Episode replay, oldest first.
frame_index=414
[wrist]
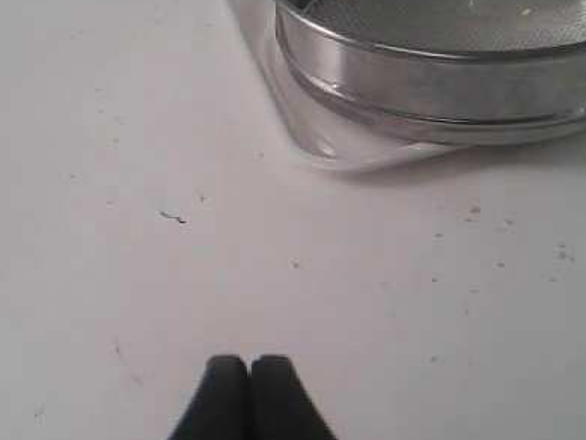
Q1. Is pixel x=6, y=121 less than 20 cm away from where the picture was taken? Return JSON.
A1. {"value": false}

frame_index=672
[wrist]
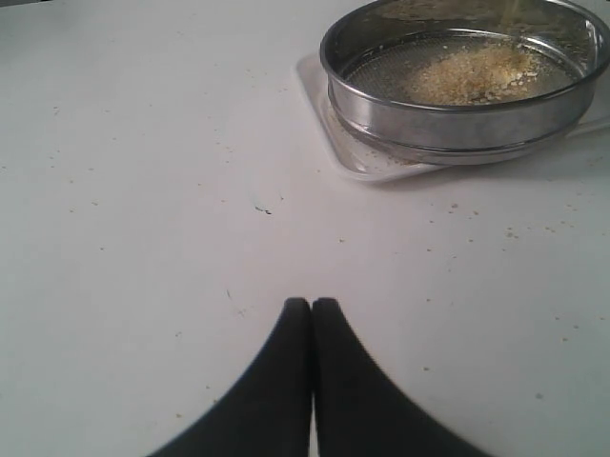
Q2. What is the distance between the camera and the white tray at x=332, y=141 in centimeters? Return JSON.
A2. {"value_cm": 36.6}

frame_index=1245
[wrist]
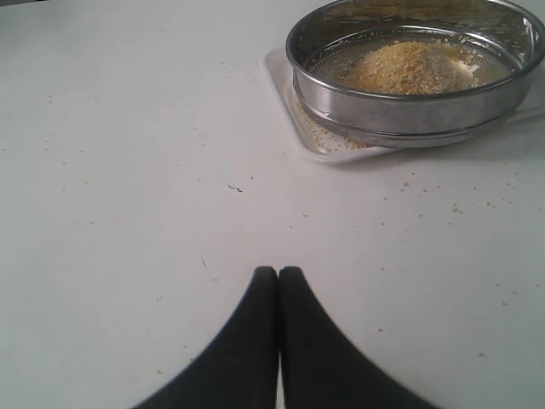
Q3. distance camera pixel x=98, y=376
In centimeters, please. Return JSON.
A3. {"value_cm": 23.0}

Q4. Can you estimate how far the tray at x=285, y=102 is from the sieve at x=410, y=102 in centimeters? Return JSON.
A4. {"value_cm": 13.8}

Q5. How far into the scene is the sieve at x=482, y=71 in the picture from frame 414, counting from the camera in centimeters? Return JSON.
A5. {"value_cm": 29.3}

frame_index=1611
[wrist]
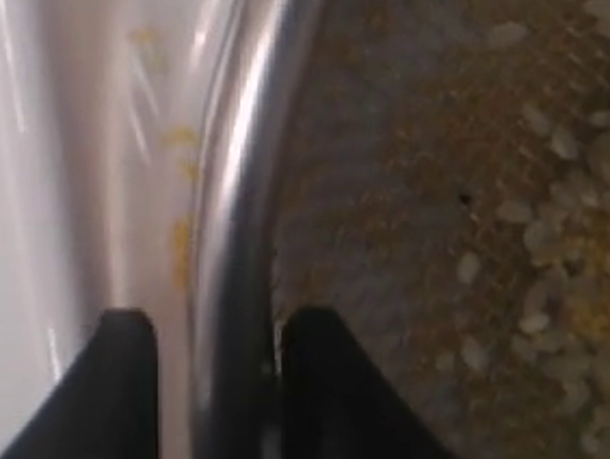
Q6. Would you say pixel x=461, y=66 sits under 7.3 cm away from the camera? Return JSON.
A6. {"value": false}

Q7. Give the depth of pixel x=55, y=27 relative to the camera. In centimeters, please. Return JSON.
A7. {"value_cm": 12.7}

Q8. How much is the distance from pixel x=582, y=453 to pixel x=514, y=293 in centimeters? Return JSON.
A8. {"value_cm": 2.3}

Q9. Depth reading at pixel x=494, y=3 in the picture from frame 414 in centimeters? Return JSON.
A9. {"value_cm": 41.5}

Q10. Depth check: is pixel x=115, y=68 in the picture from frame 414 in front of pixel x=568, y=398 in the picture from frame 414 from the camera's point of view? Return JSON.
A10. {"value": false}

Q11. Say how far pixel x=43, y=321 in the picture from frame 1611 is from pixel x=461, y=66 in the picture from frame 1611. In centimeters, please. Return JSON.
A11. {"value_cm": 6.2}

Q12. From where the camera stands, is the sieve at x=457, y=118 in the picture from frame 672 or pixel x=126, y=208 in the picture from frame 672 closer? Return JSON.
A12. {"value": "sieve at x=457, y=118 in the picture from frame 672"}

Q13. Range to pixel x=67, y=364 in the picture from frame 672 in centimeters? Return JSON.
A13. {"value_cm": 25.4}

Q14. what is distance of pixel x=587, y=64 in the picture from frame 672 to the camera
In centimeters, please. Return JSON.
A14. {"value_cm": 35.7}

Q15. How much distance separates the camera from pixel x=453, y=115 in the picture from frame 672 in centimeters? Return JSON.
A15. {"value_cm": 28.6}

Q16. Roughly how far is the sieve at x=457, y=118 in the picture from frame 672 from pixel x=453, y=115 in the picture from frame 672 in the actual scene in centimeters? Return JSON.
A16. {"value_cm": 0.4}

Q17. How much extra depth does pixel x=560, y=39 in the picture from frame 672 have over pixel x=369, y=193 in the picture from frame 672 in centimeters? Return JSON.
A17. {"value_cm": 5.8}

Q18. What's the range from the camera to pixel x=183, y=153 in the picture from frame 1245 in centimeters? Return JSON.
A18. {"value_cm": 36.4}

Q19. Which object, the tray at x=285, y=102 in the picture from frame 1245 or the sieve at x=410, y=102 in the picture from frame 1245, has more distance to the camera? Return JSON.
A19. {"value": "tray"}

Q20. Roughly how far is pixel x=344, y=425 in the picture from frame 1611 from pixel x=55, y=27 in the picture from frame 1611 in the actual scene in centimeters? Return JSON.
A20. {"value_cm": 6.3}

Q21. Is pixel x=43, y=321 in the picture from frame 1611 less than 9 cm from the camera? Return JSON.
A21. {"value": false}

